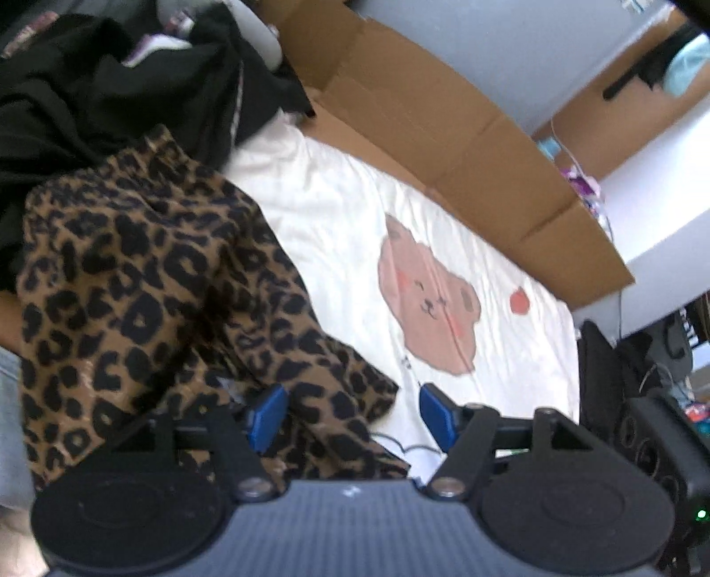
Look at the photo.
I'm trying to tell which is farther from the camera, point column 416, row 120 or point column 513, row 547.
The farther one is point column 416, row 120.
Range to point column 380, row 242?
Maybe 417 millimeters.
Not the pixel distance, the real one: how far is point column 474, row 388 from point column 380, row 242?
Estimated: 223 millimeters.
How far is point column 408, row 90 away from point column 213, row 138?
Around 345 millimeters, point to point.
